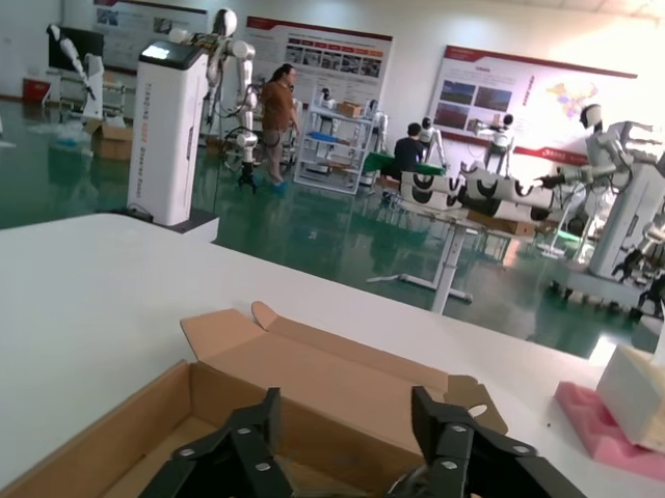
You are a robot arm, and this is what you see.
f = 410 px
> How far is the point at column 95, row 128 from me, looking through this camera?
approximately 4.85 metres
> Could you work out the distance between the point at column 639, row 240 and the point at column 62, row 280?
approximately 3.31 metres
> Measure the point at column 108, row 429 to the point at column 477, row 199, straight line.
approximately 1.69 metres
